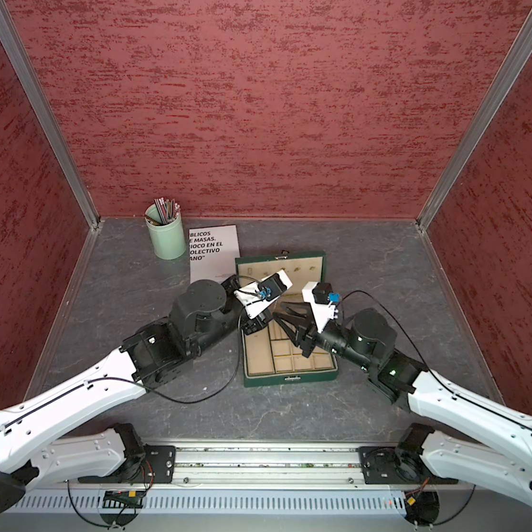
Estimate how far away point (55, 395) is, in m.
0.439
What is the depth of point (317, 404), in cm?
84.0
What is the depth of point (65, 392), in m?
0.441
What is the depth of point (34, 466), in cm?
47.3
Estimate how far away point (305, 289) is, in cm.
63.5
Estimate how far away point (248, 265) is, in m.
0.881
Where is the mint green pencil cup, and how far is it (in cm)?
(168, 241), 108.7 cm
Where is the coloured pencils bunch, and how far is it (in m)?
(166, 210), 1.063 m
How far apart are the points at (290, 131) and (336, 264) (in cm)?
43.9
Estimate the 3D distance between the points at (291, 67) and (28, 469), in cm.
94.2
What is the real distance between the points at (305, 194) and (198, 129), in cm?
42.2
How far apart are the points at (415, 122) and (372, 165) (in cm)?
17.0
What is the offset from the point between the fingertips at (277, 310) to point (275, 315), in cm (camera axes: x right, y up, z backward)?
-0.5, -0.6, 2.1
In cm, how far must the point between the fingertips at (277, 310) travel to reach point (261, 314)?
16.1
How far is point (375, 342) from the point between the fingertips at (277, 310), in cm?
21.7
